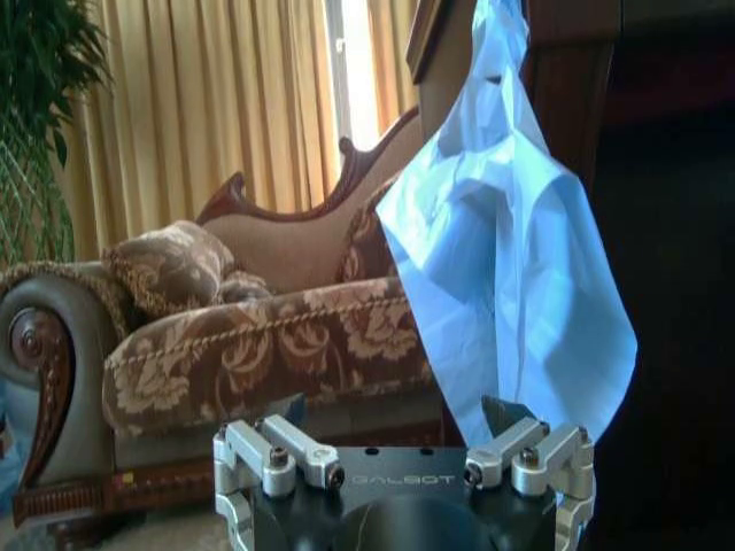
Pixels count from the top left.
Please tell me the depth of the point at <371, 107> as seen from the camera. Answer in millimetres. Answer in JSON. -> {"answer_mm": 2503}
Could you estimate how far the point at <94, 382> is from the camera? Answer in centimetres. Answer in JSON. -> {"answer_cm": 101.2}
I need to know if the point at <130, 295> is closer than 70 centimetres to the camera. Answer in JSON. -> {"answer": false}
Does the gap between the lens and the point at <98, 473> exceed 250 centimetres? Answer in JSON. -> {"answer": false}
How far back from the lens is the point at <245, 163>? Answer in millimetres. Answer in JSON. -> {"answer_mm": 2526}
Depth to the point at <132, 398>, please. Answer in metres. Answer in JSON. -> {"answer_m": 0.944}
